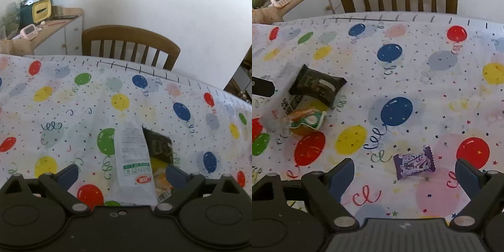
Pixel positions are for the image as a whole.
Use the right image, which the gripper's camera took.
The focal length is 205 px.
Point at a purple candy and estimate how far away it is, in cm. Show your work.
Location: (414, 161)
Edges: (395, 167), (433, 158)
Size in the image = sqrt((433 - 395)^2 + (167 - 158)^2) = 39 px
Actual size: about 4.1 cm
Distance = focal length * actual size / size in the image = 205 * 4.1 / 39 = 21.6 cm
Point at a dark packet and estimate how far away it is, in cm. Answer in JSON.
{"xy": [317, 85], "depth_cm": 26.0}
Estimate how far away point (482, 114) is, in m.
0.24
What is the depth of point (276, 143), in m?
0.25
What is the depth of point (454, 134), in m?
0.23
